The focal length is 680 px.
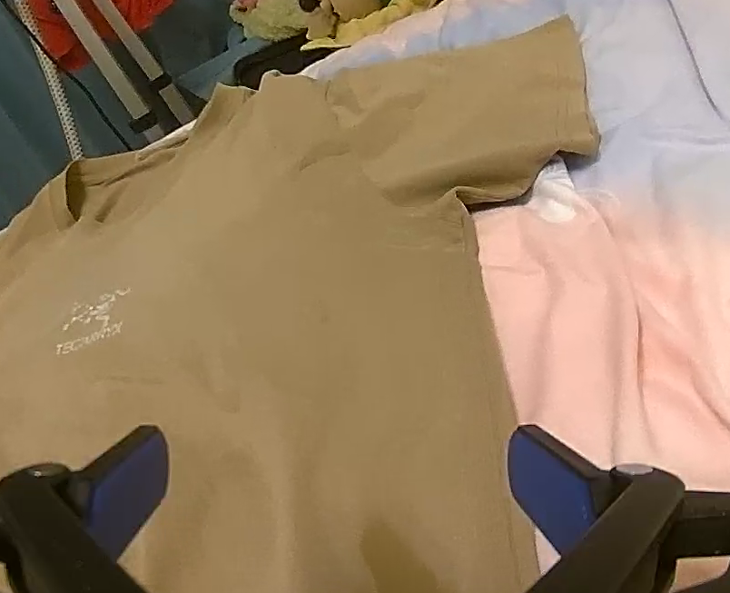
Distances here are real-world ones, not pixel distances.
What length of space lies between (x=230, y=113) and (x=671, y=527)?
533mm

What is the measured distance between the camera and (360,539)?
24.8cm

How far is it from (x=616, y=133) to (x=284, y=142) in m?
0.233

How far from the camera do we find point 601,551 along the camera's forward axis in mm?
73

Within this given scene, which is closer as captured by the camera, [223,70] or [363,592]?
[363,592]

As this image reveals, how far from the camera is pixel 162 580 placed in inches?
9.98

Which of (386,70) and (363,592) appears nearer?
(363,592)

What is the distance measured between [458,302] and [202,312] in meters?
0.156

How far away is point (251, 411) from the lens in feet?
1.025

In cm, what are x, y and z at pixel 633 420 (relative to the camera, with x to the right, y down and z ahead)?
(9.9, 4.6, 23.2)

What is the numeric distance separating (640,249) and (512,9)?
0.280 m

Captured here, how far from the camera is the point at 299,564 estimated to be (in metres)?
0.250

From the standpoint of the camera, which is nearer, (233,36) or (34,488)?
(34,488)

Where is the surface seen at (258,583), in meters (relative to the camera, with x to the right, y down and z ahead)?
(-0.041, 0.113, 0.246)

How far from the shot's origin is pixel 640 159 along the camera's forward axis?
12.76 inches

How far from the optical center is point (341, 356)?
1.053 feet

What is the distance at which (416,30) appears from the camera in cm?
53.4

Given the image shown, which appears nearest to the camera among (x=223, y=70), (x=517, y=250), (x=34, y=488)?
(x=34, y=488)

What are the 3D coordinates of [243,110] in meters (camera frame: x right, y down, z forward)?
(-0.100, -0.155, 0.541)

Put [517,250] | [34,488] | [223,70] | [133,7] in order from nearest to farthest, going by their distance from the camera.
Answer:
[34,488] < [517,250] < [133,7] < [223,70]

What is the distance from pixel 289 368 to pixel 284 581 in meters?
0.112

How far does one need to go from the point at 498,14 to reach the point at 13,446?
46.6 centimetres

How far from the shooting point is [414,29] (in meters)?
0.538
